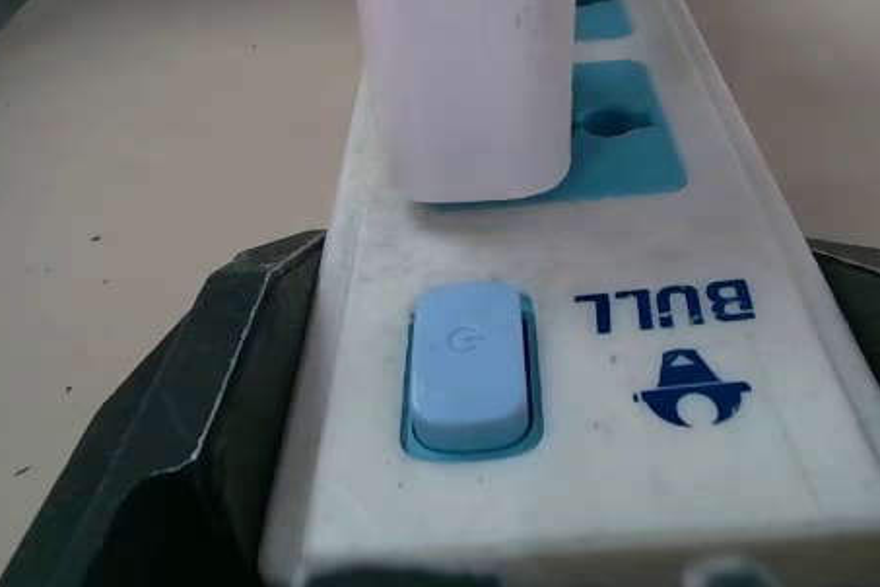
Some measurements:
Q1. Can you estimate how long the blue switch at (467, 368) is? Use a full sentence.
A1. At its longest, the blue switch at (467, 368) measures roughly 1.7 centimeters.

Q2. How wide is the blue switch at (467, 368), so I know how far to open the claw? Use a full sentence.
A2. The estimated width of the blue switch at (467, 368) is 1.2 centimeters.

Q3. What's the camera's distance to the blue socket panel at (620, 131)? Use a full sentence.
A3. Seen from the camera, the blue socket panel at (620, 131) lies at a depth of 10.7 centimeters.

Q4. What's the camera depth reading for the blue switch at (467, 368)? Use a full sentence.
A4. The depth of the blue switch at (467, 368) is 7.1 centimeters.

